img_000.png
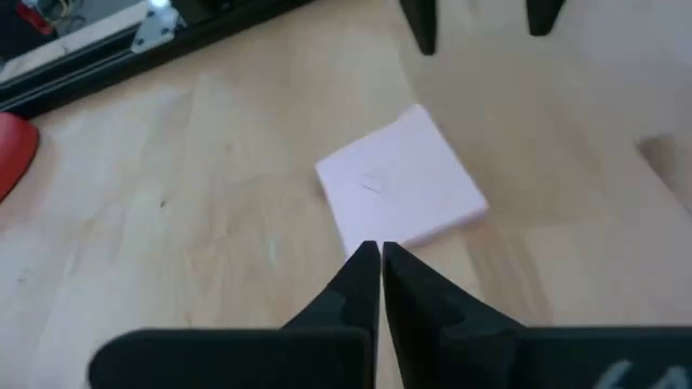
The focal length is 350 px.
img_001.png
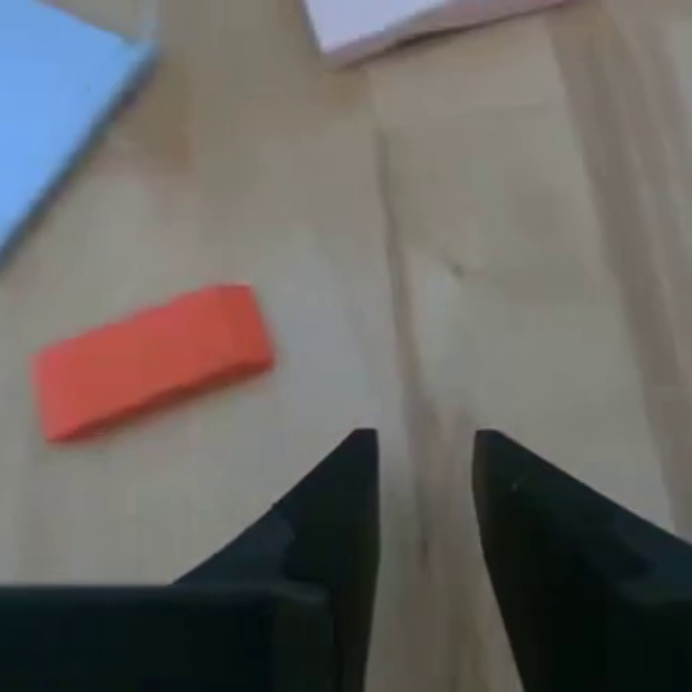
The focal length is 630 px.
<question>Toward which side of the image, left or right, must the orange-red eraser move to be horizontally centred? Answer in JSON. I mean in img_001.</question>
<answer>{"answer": "right"}</answer>
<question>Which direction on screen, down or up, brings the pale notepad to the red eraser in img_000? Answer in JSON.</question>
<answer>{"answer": "up"}</answer>
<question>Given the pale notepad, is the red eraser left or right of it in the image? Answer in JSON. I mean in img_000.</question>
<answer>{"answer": "left"}</answer>
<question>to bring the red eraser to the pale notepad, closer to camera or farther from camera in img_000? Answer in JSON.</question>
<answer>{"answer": "closer"}</answer>
